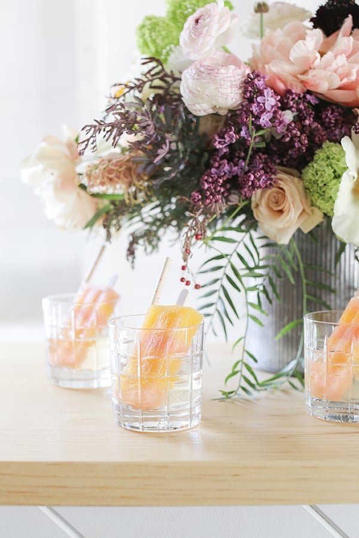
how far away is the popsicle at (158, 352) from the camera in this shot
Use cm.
about 89.8 cm

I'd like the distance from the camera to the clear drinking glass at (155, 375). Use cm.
about 89.9 cm

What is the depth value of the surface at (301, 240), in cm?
about 106.2 cm

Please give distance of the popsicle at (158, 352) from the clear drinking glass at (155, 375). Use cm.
about 1.9 cm

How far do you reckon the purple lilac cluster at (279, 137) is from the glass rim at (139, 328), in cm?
about 22.7 cm

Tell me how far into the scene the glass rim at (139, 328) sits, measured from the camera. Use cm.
about 90.4 cm

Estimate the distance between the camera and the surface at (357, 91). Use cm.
about 96.1 cm

